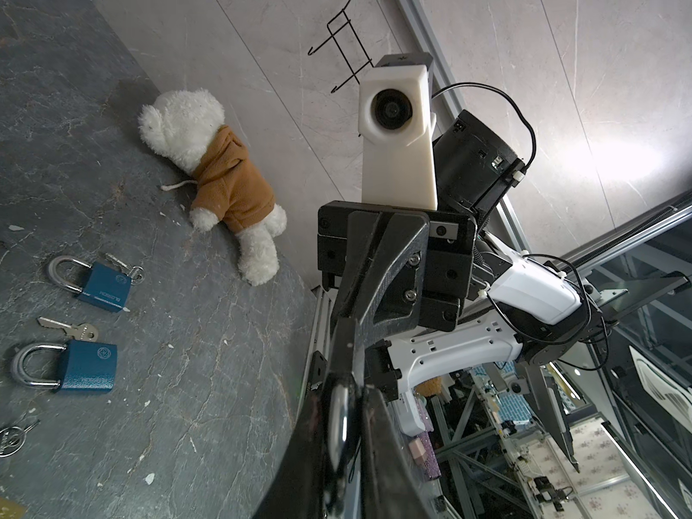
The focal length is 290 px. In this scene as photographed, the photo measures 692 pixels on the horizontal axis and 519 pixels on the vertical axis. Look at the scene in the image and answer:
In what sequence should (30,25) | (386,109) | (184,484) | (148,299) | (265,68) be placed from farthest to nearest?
(265,68), (30,25), (148,299), (184,484), (386,109)

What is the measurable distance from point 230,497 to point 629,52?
3.058 ft

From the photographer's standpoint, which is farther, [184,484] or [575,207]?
[575,207]

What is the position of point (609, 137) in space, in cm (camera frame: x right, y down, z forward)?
(56.6, -24.5, 61.5)

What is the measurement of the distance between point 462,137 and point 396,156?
8.6 cm

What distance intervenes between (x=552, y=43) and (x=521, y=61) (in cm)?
6.1

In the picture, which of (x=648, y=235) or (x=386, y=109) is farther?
(x=648, y=235)

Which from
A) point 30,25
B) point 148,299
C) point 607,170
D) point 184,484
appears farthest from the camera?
point 607,170

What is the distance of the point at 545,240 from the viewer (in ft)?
2.33

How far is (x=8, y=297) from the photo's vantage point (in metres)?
0.22

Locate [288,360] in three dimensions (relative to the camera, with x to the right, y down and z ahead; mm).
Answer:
(-96, 157, 494)

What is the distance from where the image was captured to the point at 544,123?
0.60 metres

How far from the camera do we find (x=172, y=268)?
0.37 meters

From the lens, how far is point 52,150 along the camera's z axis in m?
0.30

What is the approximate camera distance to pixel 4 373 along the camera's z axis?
200 mm

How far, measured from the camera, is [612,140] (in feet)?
2.02

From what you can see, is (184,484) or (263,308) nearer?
(184,484)

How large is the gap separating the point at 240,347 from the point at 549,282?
1.343 feet

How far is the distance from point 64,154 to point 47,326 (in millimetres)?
190

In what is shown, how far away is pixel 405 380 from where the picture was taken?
0.43 m

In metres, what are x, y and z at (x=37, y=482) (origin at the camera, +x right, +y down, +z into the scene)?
(-0.199, 0.134, 0.193)

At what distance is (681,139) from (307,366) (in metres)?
0.90

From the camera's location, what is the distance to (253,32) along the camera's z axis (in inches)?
21.80
